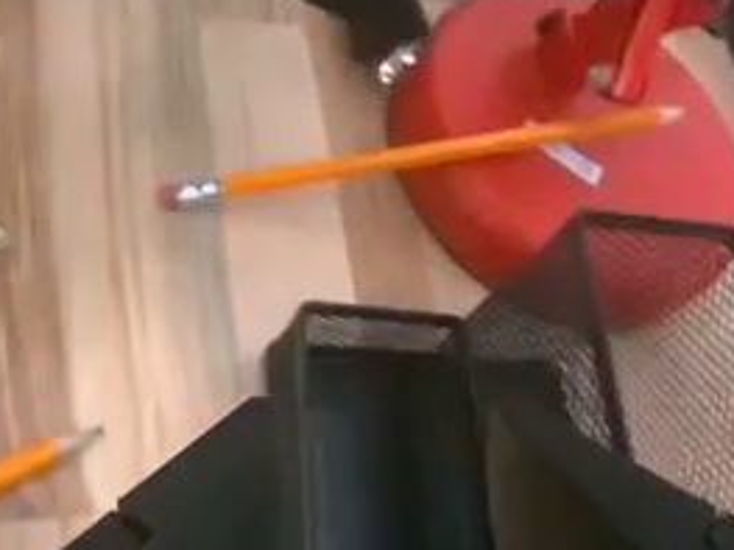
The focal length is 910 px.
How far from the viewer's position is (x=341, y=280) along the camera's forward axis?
31.1 centimetres

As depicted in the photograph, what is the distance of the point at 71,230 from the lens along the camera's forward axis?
28.1 centimetres

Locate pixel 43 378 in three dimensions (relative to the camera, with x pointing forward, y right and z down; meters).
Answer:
(0.257, -0.094, 0.030)

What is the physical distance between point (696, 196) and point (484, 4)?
0.112 metres

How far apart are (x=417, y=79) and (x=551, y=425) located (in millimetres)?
258

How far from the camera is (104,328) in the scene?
271 millimetres

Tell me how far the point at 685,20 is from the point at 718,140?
90mm

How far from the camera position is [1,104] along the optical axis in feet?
0.957

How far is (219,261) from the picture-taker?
0.972 feet

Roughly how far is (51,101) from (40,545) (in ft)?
0.480

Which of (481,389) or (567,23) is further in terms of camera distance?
(567,23)

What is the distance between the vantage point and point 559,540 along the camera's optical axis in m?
0.085

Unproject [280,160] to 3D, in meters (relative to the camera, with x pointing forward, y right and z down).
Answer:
(0.324, -0.032, -0.041)

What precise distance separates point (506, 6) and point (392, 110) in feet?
0.222

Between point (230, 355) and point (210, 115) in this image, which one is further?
point (210, 115)

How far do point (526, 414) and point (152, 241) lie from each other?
20.9 cm

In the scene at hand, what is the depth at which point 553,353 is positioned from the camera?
24.9 centimetres

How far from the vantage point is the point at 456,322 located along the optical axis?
0.310 metres

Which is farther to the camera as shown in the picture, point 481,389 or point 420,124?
point 420,124

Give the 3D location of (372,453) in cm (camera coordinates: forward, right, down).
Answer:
(28.4, 0.1, 5.6)

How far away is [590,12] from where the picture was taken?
1.072 ft
